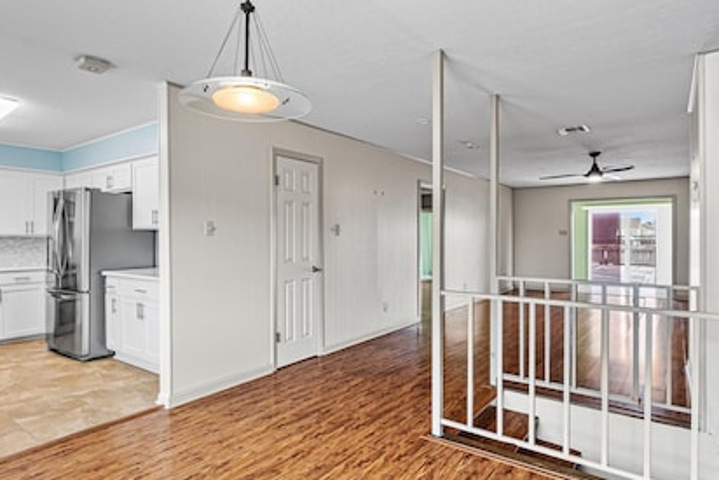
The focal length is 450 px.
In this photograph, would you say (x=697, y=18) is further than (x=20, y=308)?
No

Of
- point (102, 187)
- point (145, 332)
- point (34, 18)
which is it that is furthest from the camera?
point (102, 187)

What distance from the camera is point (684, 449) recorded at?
296 cm

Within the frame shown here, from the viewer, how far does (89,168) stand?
16.9ft

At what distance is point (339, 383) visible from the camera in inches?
152

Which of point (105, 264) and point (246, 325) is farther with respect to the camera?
point (105, 264)

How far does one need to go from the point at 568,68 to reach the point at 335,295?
10.0 feet

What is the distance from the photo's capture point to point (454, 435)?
9.52 feet

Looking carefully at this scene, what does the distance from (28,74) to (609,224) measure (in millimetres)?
9995

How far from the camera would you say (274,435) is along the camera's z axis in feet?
9.26

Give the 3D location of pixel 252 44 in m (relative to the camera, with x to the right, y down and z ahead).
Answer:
(-0.65, -1.17, 2.66)

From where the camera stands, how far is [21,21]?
2289mm

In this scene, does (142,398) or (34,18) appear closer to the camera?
(34,18)

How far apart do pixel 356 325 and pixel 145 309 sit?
2290mm

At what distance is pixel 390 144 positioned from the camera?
17.9 feet

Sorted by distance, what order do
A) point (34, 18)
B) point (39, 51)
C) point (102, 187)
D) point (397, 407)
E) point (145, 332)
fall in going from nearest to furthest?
point (34, 18), point (39, 51), point (397, 407), point (145, 332), point (102, 187)

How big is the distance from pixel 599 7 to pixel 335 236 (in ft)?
10.6

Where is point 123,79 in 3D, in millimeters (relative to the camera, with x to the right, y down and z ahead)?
(-1717, -1162, 3186)

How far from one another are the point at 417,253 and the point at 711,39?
4201 mm

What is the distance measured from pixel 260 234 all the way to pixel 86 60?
6.07ft

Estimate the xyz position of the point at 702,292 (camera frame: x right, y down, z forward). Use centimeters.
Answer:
(204, 31, 279)

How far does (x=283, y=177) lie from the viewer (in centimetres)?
427

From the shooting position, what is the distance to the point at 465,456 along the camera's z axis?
8.55 feet
